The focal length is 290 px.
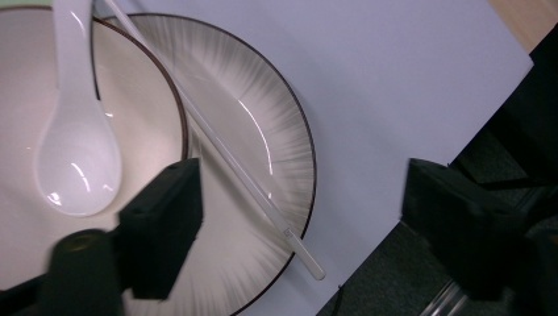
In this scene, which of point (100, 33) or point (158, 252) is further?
point (100, 33)

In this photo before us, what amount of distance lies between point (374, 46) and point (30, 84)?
213 millimetres

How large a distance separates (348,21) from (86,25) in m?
0.171

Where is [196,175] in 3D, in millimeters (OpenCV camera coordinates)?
(-26, 6, 90)

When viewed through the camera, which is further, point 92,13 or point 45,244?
point 45,244

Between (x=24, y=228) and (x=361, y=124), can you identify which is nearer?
(x=24, y=228)

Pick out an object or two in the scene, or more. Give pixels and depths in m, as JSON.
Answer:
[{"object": "plate", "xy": [277, 132], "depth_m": 0.181}, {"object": "chopstick", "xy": [220, 146], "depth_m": 0.178}]

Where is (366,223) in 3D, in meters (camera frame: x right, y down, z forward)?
(0.063, 0.047, 0.203)

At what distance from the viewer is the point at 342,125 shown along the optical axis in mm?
206

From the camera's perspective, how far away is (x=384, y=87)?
0.701 feet

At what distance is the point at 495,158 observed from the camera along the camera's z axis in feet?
3.020

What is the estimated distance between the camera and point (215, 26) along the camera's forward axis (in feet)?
0.542

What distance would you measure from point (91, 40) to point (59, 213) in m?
0.096

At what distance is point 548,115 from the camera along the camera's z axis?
52.2cm

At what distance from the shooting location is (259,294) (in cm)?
16.5

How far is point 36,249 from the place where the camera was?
0.464ft

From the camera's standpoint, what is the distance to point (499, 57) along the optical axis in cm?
23.1

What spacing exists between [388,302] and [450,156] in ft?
2.727
